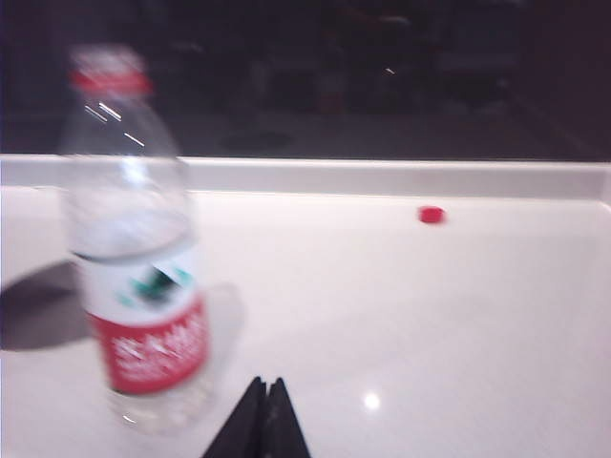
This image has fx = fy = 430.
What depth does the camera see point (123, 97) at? approx. 20.2 cm
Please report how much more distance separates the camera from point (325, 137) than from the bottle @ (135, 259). approx. 45.9 cm
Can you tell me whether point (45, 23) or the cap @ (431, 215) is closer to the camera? the cap @ (431, 215)
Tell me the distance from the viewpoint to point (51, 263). approx. 48.9 cm
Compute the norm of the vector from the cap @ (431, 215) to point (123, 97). approx. 45.7 cm
